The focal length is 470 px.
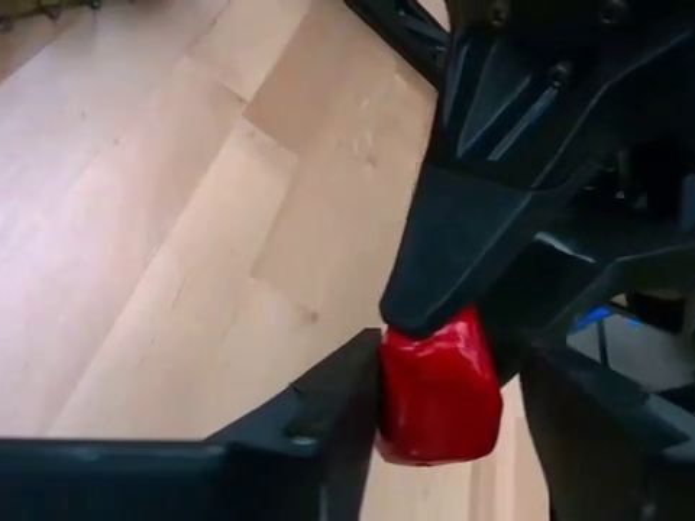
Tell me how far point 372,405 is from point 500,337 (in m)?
0.042

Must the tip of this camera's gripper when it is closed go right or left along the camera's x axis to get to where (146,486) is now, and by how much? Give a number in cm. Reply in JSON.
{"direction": "left", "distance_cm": 3.7}

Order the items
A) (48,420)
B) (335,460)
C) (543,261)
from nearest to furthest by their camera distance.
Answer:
(335,460)
(543,261)
(48,420)

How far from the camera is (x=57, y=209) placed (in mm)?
222

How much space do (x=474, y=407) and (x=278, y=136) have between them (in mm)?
265

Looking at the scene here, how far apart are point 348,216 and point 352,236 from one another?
0.016 m

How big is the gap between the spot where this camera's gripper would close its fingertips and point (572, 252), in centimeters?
5.0

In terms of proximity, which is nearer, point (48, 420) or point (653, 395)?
point (653, 395)

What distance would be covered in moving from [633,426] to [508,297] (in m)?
0.064

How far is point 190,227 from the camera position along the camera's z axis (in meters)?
0.257

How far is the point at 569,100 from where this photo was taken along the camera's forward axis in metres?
0.091

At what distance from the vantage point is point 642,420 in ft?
0.195

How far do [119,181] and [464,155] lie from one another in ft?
0.656

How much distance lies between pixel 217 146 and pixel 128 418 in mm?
157

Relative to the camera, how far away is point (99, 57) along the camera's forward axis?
0.262 meters

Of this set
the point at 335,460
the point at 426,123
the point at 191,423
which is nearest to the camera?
the point at 335,460

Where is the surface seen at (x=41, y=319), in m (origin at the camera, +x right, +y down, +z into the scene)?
(-0.123, 0.024, 0.203)

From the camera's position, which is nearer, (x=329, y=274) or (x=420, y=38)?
(x=329, y=274)

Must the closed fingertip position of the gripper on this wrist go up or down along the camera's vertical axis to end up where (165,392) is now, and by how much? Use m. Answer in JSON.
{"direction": "down", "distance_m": 0.040}

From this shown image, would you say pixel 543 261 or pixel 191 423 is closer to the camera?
pixel 543 261

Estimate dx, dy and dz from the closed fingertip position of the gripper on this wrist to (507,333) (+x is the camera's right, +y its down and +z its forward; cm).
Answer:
(1.8, -0.2, 0.6)

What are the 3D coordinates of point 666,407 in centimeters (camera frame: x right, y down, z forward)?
(4.5, 2.1, 6.1)

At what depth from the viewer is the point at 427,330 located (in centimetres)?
8.9

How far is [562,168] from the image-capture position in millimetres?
88

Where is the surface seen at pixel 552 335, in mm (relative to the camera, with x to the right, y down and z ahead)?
(52, 19, 115)

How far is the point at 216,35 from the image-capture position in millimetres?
318

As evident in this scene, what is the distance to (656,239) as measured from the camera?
122 millimetres
